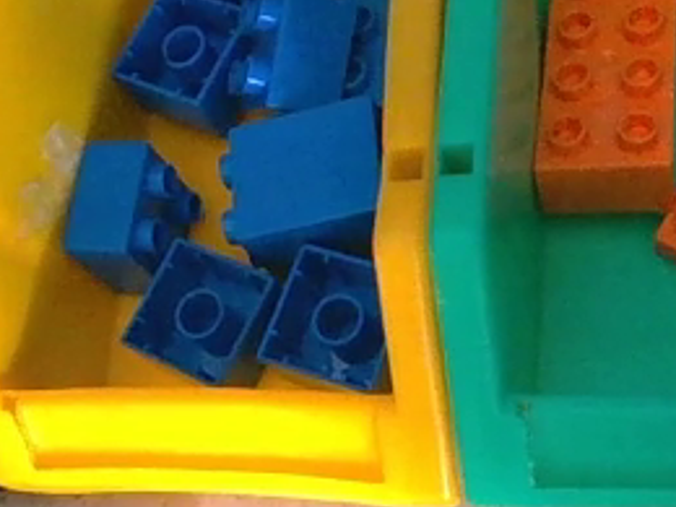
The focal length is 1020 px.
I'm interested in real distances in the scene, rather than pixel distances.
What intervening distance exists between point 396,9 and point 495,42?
23 millimetres

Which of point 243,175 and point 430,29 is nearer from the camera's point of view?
point 430,29

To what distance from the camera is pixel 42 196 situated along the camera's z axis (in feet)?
0.86

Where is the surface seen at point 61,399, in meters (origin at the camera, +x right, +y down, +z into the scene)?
(-0.064, 0.034, 0.238)

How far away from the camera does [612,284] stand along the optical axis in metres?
0.25

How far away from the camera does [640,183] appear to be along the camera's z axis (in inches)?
9.34

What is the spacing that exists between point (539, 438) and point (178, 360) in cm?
10.0

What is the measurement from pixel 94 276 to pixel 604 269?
0.14 meters

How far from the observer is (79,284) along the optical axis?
0.28 m

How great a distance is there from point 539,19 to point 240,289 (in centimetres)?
10.0

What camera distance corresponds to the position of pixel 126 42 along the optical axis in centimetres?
30.2

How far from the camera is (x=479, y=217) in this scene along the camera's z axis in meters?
0.19

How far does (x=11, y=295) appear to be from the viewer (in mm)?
251

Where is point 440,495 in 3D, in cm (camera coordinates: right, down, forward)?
(2.2, 5.2, 21.4)

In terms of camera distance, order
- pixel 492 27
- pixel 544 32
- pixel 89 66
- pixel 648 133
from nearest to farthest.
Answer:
pixel 492 27
pixel 648 133
pixel 544 32
pixel 89 66

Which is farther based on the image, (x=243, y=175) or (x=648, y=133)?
(x=243, y=175)

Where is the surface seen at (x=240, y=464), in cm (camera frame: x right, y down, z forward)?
(-2.2, 4.8, 22.9)

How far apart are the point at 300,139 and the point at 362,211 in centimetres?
2.7

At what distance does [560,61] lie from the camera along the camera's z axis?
252 millimetres

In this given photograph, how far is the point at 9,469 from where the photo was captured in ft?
0.80

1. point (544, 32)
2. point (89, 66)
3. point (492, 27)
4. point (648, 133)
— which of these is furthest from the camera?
point (89, 66)

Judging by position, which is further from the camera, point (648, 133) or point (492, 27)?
point (648, 133)
